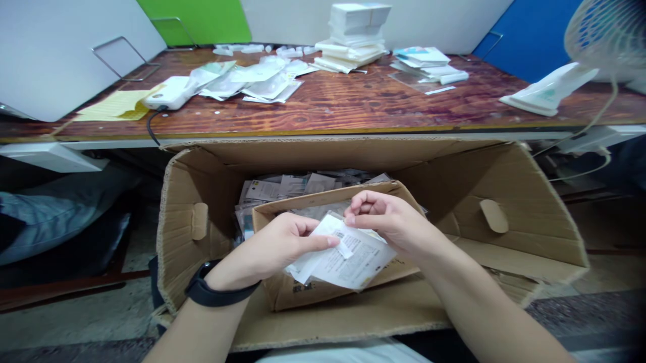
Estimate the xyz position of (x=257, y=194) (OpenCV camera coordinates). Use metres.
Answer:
(-0.198, 0.061, 0.535)

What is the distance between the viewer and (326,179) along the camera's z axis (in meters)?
0.539

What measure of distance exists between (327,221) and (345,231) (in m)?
0.027

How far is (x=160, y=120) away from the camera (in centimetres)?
32.3

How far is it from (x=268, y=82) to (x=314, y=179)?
0.358 metres

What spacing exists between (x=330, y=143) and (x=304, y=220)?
0.551 feet

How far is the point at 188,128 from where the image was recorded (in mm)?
312

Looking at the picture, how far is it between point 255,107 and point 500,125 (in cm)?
53.5

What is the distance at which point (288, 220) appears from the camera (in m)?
0.176

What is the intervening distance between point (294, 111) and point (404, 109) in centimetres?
25.2

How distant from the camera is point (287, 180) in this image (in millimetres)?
561

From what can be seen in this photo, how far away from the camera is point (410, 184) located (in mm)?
612

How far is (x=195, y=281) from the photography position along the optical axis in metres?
0.141

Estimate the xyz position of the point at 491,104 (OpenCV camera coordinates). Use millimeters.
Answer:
(419, -243, 375)

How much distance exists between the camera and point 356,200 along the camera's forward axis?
0.662 ft

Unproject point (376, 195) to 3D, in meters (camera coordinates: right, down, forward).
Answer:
(0.078, 0.024, 0.203)

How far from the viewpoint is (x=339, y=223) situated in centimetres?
19.3
